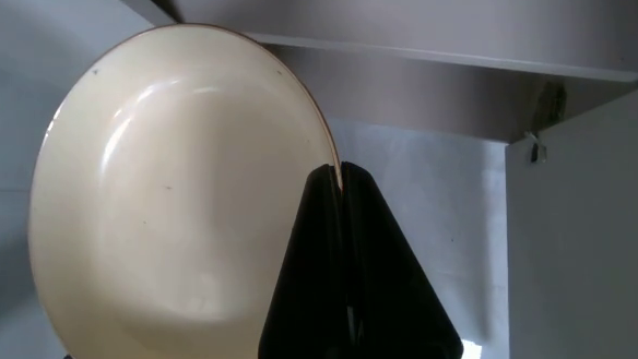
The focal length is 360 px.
What distance separates pixel (x=564, y=15) from the camera? Use centimeters. 27.7
distance from pixel (x=190, y=120) to pixel (x=607, y=217)? Use centimeters. 32.1
In this picture, how far from the camera is pixel (x=190, y=120)? Use centimeters. 18.1
Using depth, how far is pixel (x=79, y=229) from pixel (x=635, y=254)? Use centimeters. 35.5
Estimate the distance between the camera and pixel (x=243, y=316). Use centimeters. 16.7
What's the difference between how far pixel (x=635, y=254) is and how far pixel (x=220, y=110) is from the camera? Use centimeters. 7.9
Pixel (x=220, y=110) and pixel (x=243, y=316): distance? Use centimeters. 10.0
Which one's nearer, pixel (x=79, y=229) or pixel (x=607, y=217)? pixel (x=79, y=229)
